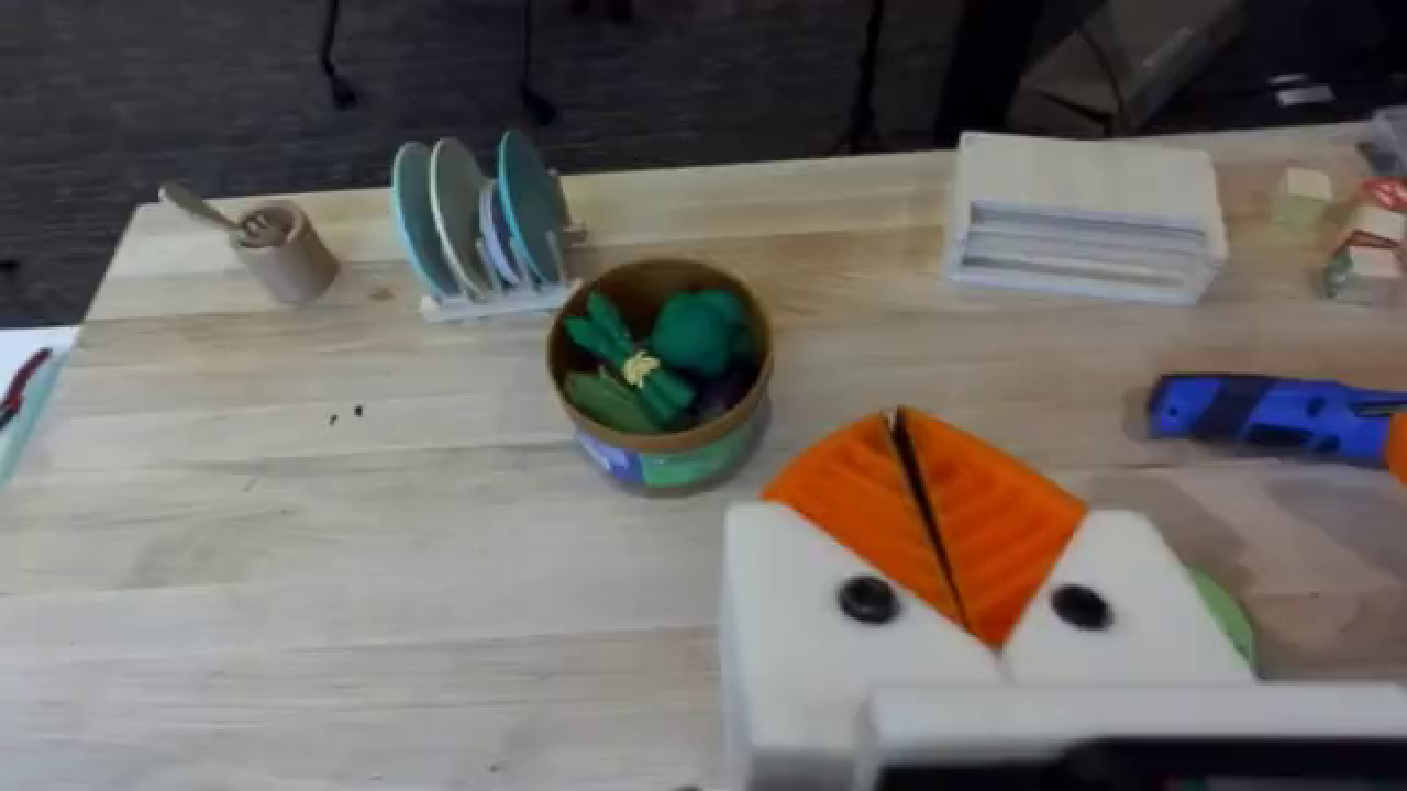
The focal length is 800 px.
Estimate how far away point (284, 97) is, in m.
2.226
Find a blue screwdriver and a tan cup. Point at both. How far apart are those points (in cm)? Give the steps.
Blue screwdriver: at (1273, 411), depth: about 50.9 cm
Tan cup: at (282, 247), depth: about 60.8 cm
Gap across the image: about 69.3 cm
Depth gap = 60.8 - 50.9 = 9.9 cm
Total distance = sqrt(gap across the image^2 + depth gap^2) = sqrt(69.3^2 + 9.9^2) = 70.0 cm
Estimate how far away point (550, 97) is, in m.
2.129
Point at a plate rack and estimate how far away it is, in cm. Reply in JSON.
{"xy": [473, 220], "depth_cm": 58.7}
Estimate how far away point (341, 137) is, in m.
2.121
